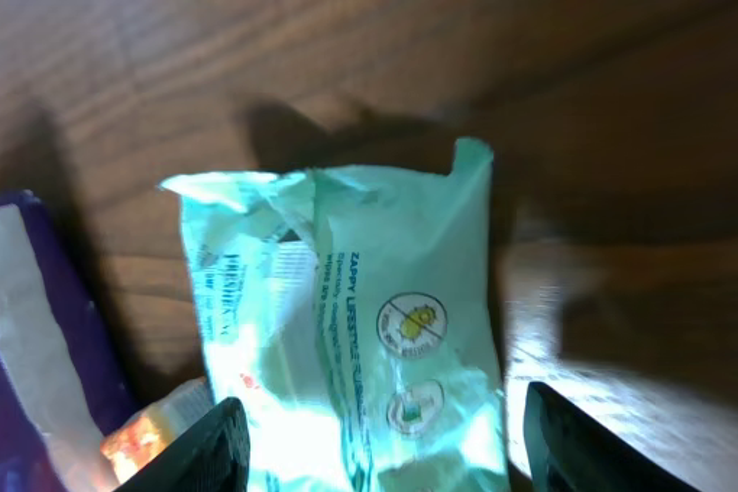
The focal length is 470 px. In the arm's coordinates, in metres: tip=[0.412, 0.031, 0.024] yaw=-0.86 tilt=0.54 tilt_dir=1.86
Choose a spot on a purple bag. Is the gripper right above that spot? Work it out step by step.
Purple bag: at (25, 398)
Where the gripper would land: (372, 430)
Gap right in the image ≈ -0.137 m
Gap up in the image ≈ -0.029 m (as if seen from straight overhead; perspective puts the point's pixel above the landing spot)
Image right, in the arm's axes = (cos(yaw), sin(yaw)) = (cos(-0.86), sin(-0.86)) = (0.652, -0.758)
Image up, in the arm's axes = (-sin(yaw), cos(yaw)) = (0.758, 0.652)
Move = gap right × image right + gap up × image up = -0.137 × (0.652, -0.758) + (-0.029) × (0.758, 0.652) = (-0.111, 0.085) m
New position = tip + move = (0.412, 0.031) + (-0.111, 0.085) = (0.301, 0.116) m
Distance to move = √((-0.111)² + 0.085²) = 0.140 m
Lined up (within 0.02 m)? 0.140 ≥ 0.02, so no
